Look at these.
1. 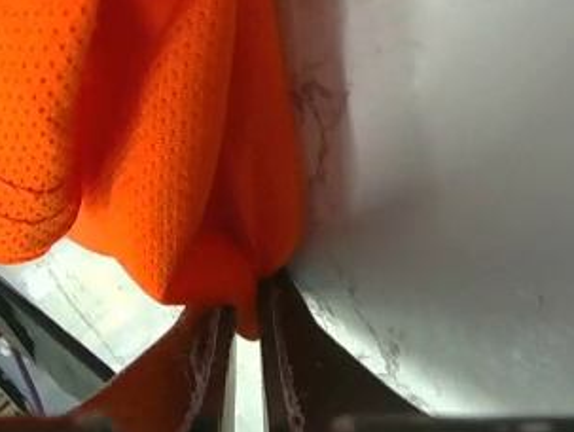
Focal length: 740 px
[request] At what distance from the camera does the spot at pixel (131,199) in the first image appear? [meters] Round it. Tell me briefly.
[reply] The camera is 0.11 meters from the spot at pixel (131,199) in the first image.
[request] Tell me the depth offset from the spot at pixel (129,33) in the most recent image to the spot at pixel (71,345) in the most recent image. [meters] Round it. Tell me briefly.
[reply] 0.34 meters more distance.
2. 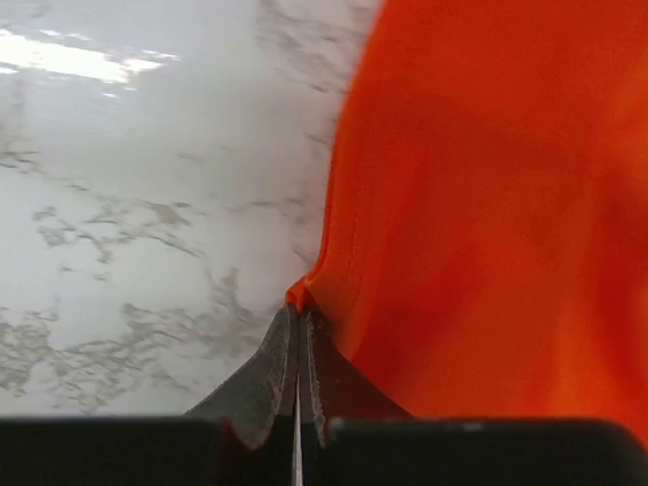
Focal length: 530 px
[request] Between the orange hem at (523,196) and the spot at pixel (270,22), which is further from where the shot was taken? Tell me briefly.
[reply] The farther one is the orange hem at (523,196).
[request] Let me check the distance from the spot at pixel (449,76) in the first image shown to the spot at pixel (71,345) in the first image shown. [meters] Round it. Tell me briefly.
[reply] That's roughly 0.39 meters.
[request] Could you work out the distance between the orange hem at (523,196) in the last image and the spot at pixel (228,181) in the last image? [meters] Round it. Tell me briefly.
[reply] Best guess: 0.09 meters.
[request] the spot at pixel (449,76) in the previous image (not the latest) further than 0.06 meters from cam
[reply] Yes
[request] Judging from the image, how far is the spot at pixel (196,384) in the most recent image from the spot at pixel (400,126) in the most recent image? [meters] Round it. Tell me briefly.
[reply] 0.11 meters or so.
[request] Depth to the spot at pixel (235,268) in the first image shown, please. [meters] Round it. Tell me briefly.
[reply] The spot at pixel (235,268) in the first image shown sits about 0.13 meters away.
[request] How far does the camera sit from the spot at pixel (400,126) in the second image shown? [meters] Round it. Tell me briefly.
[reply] 0.15 meters, roughly.
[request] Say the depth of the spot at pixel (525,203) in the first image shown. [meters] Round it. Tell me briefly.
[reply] It's about 0.09 meters away.
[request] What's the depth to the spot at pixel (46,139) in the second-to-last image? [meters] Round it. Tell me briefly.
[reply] The camera is 0.09 meters from the spot at pixel (46,139) in the second-to-last image.
